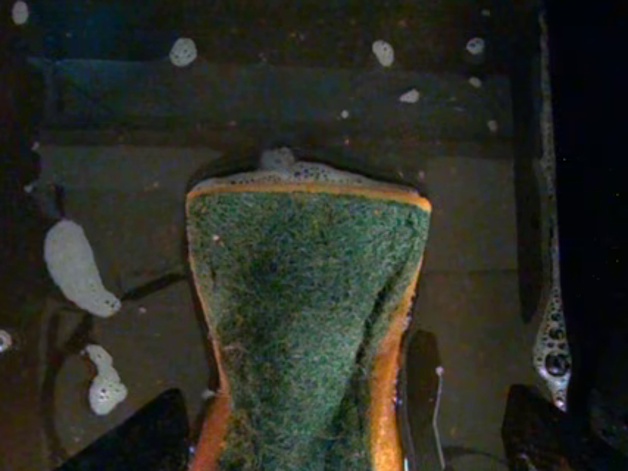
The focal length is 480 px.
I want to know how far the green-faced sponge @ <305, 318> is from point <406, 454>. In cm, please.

5.1 centimeters

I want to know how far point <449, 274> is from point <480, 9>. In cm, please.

7.3 centimeters

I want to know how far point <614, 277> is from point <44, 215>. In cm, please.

14.1 centimeters

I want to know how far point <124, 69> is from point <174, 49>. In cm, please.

1.4 centimeters

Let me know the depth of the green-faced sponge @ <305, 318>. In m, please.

0.101 meters

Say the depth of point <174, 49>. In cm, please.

12.8 centimeters

